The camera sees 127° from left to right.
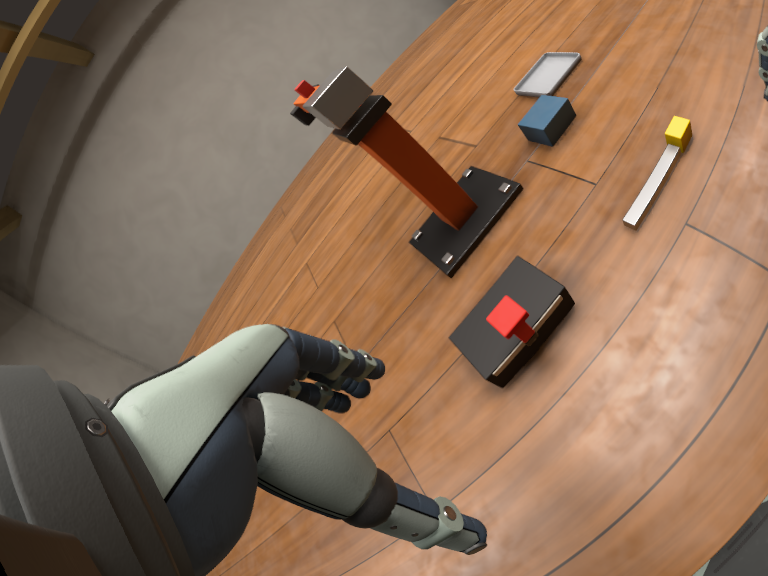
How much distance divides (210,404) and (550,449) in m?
0.344

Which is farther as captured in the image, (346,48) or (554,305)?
(346,48)

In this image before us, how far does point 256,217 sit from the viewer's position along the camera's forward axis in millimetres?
3338

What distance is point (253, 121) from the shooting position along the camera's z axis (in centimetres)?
286.0

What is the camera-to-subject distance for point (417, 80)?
0.991m

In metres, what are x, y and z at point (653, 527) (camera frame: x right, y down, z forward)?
(0.238, 0.212, 0.187)

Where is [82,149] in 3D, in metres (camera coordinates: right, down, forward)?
(-2.871, -1.319, 2.224)

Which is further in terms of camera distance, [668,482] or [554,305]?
[554,305]

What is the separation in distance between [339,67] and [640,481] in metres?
3.613

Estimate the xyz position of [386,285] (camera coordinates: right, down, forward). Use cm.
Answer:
(0.4, -0.4, 61.6)

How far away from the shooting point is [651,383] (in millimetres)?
254

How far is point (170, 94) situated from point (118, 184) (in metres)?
0.998

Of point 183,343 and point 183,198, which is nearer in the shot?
point 183,198

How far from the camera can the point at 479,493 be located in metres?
0.328

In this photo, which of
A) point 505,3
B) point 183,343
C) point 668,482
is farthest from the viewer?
point 183,343

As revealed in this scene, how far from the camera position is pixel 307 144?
3.181m

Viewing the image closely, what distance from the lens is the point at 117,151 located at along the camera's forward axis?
241.3 centimetres

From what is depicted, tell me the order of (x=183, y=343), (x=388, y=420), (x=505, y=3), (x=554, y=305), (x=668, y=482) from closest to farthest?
1. (x=668, y=482)
2. (x=554, y=305)
3. (x=388, y=420)
4. (x=505, y=3)
5. (x=183, y=343)

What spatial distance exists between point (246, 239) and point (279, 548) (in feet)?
10.894

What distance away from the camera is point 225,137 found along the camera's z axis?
9.272 ft

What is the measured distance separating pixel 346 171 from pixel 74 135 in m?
3.218

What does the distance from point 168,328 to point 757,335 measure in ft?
14.362

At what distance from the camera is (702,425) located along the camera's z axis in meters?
0.199
